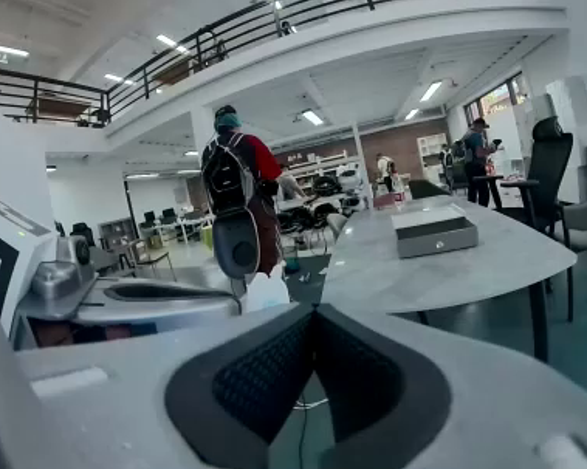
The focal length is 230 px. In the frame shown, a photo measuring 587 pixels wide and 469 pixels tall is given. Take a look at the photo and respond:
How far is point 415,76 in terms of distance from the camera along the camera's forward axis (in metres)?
3.344

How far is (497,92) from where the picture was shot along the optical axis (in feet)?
10.436

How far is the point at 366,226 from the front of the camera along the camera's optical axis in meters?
1.100

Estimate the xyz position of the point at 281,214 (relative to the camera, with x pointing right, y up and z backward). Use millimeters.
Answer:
(-174, 274, -3234)

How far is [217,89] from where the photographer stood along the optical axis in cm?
274.1

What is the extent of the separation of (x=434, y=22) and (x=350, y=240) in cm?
285.8

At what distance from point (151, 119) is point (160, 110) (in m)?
0.256

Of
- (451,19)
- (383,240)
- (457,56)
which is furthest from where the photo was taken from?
(457,56)

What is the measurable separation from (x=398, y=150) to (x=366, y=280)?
18.063 ft

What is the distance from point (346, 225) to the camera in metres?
1.235

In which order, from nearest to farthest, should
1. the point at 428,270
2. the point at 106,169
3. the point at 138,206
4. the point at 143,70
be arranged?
the point at 428,270
the point at 143,70
the point at 106,169
the point at 138,206

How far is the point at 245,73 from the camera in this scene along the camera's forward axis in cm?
256.4

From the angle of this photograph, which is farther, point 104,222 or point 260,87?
point 104,222

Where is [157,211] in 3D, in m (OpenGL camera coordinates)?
(-3.312, 0.469, -5.361)

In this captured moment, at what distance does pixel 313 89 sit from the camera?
10.989ft

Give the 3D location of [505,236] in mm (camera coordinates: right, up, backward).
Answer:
(628, -31, -542)

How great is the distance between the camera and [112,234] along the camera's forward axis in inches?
185.69

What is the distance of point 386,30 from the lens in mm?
1903

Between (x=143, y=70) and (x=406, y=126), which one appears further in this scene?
(x=406, y=126)

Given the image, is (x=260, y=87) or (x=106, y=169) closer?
(x=260, y=87)

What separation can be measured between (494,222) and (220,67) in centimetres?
330.9

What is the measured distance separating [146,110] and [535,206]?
479.1 cm

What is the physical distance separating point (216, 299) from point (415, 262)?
1.929ft
